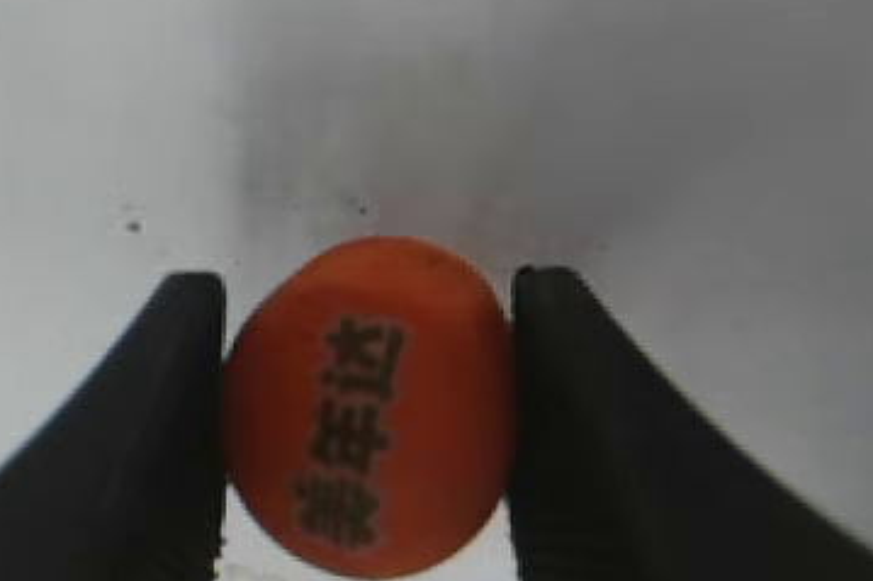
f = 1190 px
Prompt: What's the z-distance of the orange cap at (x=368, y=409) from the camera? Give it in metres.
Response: about 0.104 m

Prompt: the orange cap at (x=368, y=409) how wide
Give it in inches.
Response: about 1.0 in

